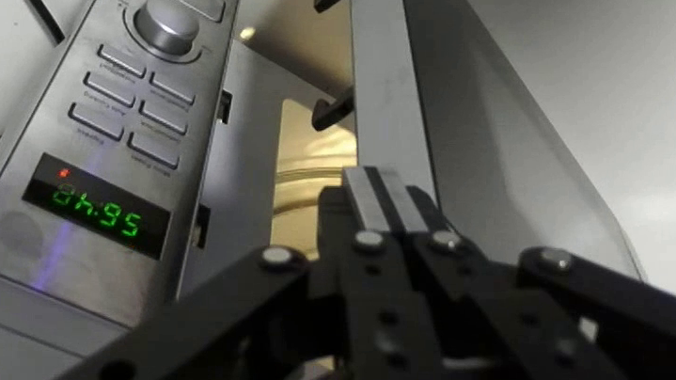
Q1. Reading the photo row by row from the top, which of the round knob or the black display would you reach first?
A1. The round knob

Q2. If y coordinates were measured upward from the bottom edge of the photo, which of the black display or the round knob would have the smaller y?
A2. The black display

